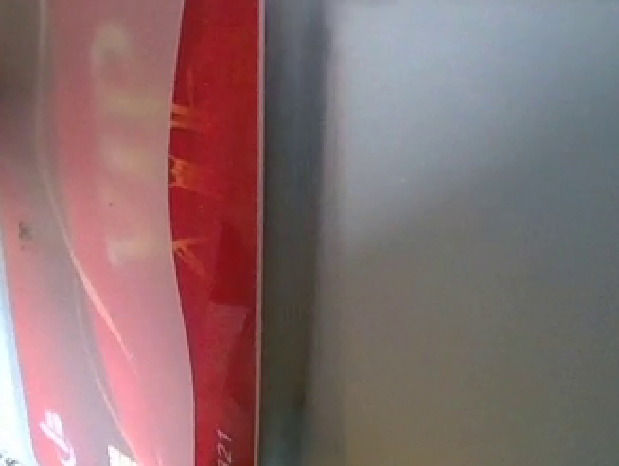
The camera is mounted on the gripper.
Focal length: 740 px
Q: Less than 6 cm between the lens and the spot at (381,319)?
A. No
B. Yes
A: A
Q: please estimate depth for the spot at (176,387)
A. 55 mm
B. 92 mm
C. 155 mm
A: B
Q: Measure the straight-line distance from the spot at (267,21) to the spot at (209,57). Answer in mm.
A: 8 mm.
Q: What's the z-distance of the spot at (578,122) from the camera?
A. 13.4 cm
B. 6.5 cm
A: B
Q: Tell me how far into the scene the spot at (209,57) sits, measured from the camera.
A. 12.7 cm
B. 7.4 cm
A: B
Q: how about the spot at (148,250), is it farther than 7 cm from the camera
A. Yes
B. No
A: A
